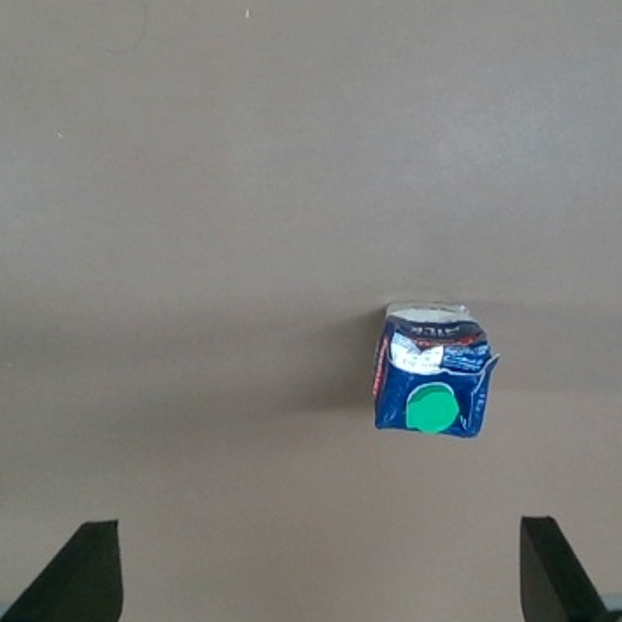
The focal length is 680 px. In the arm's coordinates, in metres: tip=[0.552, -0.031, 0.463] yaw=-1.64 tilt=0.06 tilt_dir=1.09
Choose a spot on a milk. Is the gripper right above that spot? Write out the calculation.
Milk: at (431, 375)
Spot straight below the gripper: (377, 301)
Error right in the picture ~ 0.040 m
Error up in the picture ~ -0.023 m
Picture right, in the arm's axes = (cos(yaw), sin(yaw)) = (cos(-1.64), sin(-1.64)) = (-0.069, -0.998)
Picture up, in the arm's axes = (-sin(yaw), cos(yaw)) = (0.998, -0.069)
Move = error right * picture right + error up * picture up = 0.040 * (-0.069, -0.998) + (-0.023) * (0.998, -0.069) = (-0.026, -0.038) m
New position = tip + move = (0.552, -0.031) + (-0.026, -0.038) = (0.526, -0.069) m
Distance to move = sqrt((-0.026)**2 + (-0.038)**2) = 0.046 m
Lined up (within 0.02 m)? 0.046 >= 0.02, so no
